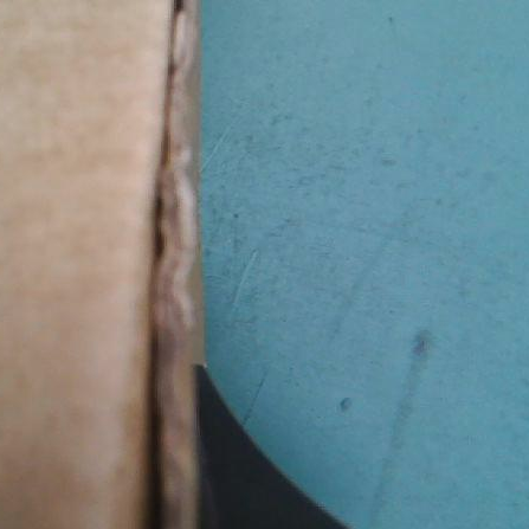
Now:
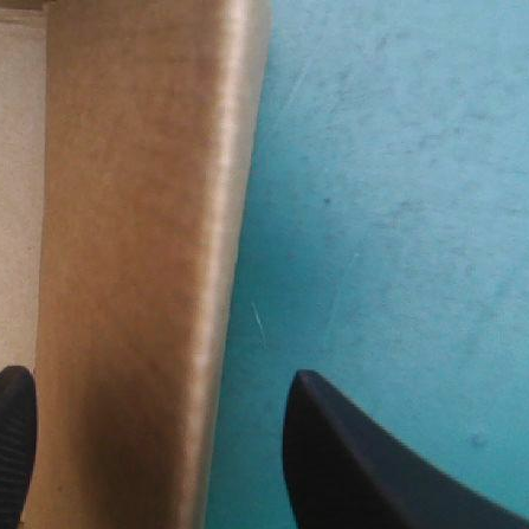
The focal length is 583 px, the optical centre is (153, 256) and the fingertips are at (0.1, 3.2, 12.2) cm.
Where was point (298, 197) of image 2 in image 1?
[217, 212]
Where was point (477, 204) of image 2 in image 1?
[337, 223]
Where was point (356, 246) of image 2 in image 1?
[255, 248]
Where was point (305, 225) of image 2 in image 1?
[221, 231]
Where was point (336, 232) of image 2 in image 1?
[241, 237]
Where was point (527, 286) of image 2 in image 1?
[374, 283]
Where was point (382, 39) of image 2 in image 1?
[275, 118]
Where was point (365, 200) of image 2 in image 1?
[261, 217]
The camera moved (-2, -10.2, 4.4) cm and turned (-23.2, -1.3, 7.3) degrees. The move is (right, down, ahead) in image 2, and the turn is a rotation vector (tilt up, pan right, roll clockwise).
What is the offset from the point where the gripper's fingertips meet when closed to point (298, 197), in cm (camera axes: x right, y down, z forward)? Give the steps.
Match in image 1: (217, 212)
Lens distortion: small
Corrected for the turn = (217, 212) rotated by (23.2, 1.3, -7.3) degrees = (216, -58)
Parallax in y = -58 - 197 = -255 px
Pixels from centre = -58 - 256 = -314 px
Depth = (focal length · move down - pixels from centre · move ahead) / parallax = (583 · (-10.2) - (-314) · 4.4) / (-255) = (-5946.6 - (-1381.6)) / (-255) = -4565 / (-255) = 17.9 cm
Right of the camera = (x - centre x) · depth / focal length = (298 - 153) · 17.9 / 583 = 4.5 cm
Down from the camera = (y - centre y) · depth / focal length = (197 - 256) · 17.9 / 583 = -1.8 cm
From the fingertips = (right, down, depth) - fingertips = (4.5, -1.8, 17.9) - (0.1, 3.2, 12.2) = (4.4, -5.0, 5.7) cm
Would closing now pinch that exact spot? no
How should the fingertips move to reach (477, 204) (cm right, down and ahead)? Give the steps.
Match in image 1: (337, 223)
Lens distortion: small
Corrected for the turn = (337, 223) rotated by (23.2, 1.3, -7.3) degrees = (353, -64)
Parallax in y = -64 - 204 = -268 px
Pixels from centre = -64 - 256 = -320 px
Depth = (focal length · move down - pixels from centre · move ahead) / parallax = (583 · (-10.2) - (-320) · 4.4) / (-268) = (-5946.6 - (-1408)) / (-268) = -4538.6 / (-268) = 16.9 cm
Right of the camera = (x - centre x) · depth / focal length = (477 - 153) · 16.9 / 583 = 9.4 cm
Down from the camera = (y - centre y) · depth / focal length = (204 - 256) · 16.9 / 583 = -1.5 cm
From the fingertips = (right, down, depth) - fingertips = (9.4, -1.5, 16.9) - (0.1, 3.2, 12.2) = (9.3, -4.7, 4.7) cm
Would closing now pinch that exact spot? no
